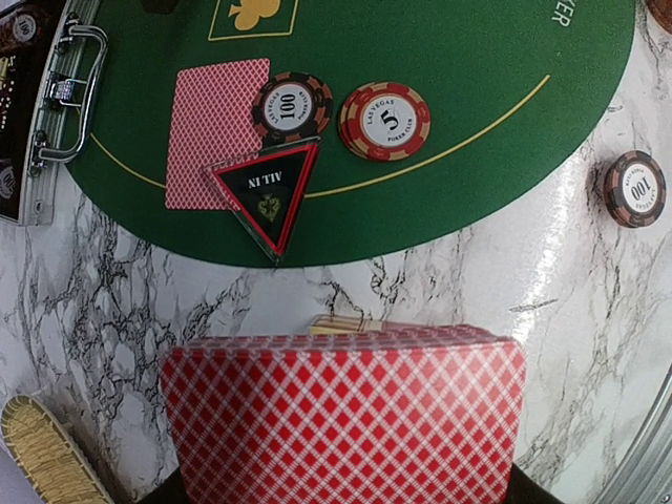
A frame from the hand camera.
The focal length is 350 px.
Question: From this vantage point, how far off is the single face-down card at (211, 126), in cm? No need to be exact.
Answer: The camera is 19 cm from the single face-down card at (211, 126).

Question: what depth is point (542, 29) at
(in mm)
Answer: 148 mm or so.

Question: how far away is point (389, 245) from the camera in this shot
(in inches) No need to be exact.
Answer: It's about 7 in away.

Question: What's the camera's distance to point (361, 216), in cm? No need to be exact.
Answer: 18 cm or so.

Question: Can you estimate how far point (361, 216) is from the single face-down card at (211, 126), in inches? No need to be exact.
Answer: 4 in or so.

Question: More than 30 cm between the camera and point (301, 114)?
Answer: no

